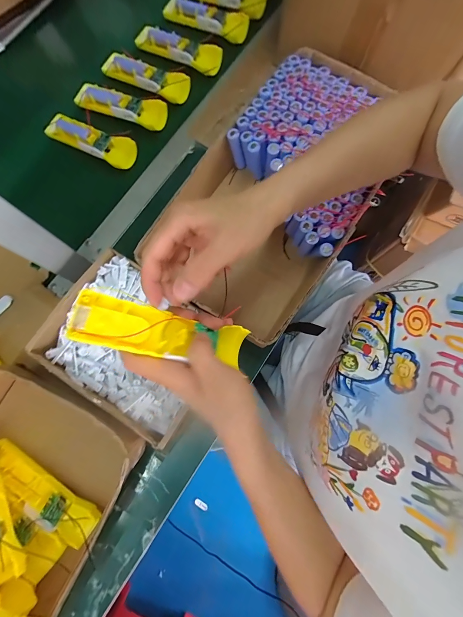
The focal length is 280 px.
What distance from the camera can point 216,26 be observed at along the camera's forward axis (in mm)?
501

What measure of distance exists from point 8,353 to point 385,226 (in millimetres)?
1091

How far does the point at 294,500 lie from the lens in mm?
274

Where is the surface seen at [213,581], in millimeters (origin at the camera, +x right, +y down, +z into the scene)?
(-73, 1084, 1118)

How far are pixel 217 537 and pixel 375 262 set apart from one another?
1.078m

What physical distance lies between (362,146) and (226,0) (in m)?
0.477

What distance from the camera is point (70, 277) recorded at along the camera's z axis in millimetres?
403

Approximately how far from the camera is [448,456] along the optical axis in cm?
17.7

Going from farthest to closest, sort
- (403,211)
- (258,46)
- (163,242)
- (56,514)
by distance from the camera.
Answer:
1. (403,211)
2. (258,46)
3. (56,514)
4. (163,242)

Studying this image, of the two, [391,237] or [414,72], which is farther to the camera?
[391,237]

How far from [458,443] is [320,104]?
44.7 cm

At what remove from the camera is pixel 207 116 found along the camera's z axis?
1.661ft

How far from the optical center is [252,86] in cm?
51.8

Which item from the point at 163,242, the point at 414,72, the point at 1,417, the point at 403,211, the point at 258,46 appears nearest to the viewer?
the point at 163,242

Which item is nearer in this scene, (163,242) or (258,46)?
(163,242)

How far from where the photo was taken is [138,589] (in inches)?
38.52

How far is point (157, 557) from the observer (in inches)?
41.87

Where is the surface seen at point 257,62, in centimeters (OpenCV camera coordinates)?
(4.6, -43.5, 49.9)

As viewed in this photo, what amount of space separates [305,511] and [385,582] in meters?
0.094

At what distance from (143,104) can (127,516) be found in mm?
639

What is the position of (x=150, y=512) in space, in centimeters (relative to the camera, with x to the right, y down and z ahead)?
(-11.0, 27.6, 38.2)

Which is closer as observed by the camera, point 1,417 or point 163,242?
point 163,242

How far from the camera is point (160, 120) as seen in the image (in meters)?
0.477
